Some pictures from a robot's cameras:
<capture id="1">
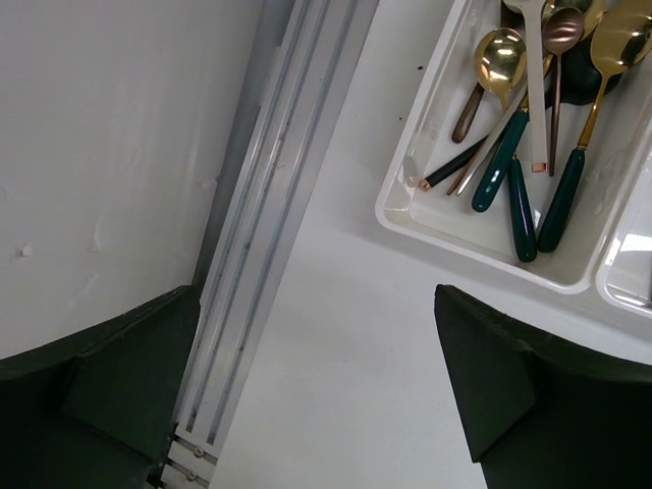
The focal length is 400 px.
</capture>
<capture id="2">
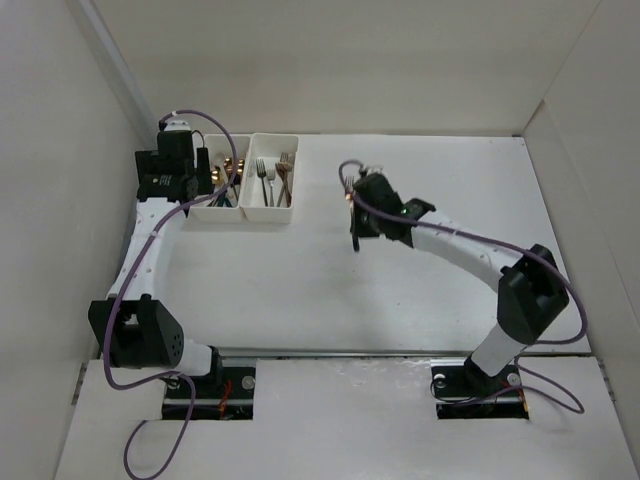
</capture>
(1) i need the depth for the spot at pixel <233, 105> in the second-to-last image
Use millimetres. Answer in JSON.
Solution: {"answer_mm": 472}
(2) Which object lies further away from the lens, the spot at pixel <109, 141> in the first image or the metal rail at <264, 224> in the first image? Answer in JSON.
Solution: {"answer": "metal rail at <264, 224> in the first image"}
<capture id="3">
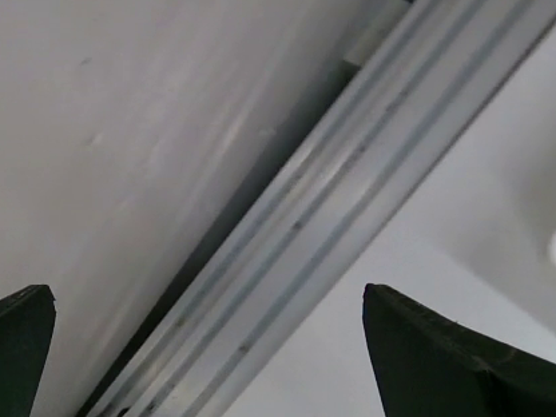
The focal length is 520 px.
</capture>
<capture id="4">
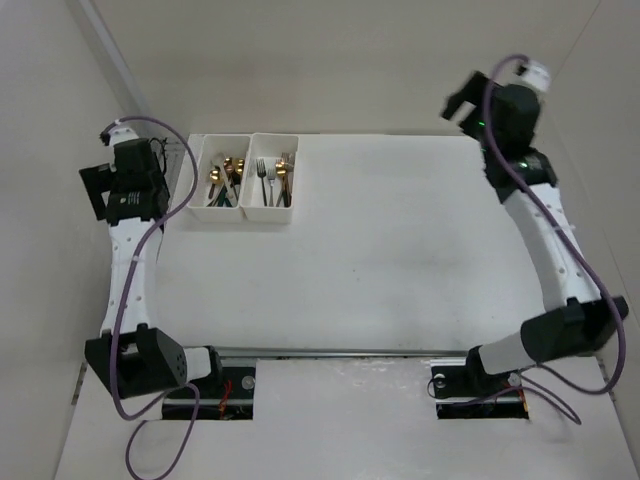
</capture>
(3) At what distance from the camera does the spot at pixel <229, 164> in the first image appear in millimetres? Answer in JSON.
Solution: {"answer_mm": 479}
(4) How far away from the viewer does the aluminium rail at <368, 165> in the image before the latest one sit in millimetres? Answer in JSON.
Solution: {"answer_mm": 438}
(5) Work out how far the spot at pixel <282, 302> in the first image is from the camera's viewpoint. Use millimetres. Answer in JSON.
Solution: {"answer_mm": 399}
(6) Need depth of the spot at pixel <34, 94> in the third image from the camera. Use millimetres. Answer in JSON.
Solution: {"answer_mm": 238}
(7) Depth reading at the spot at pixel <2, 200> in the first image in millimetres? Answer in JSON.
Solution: {"answer_mm": 259}
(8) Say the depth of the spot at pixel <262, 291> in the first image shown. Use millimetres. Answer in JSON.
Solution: {"answer_mm": 422}
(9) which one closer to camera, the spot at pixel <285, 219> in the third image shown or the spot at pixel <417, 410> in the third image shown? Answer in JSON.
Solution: {"answer": "spot at pixel <417, 410> in the third image shown"}
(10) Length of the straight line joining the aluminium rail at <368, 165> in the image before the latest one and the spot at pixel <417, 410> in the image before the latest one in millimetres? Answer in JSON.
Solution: {"answer_mm": 340}
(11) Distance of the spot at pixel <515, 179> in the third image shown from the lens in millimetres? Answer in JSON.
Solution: {"answer_mm": 390}
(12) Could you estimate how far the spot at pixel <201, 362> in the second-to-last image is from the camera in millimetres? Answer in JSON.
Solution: {"answer_mm": 435}
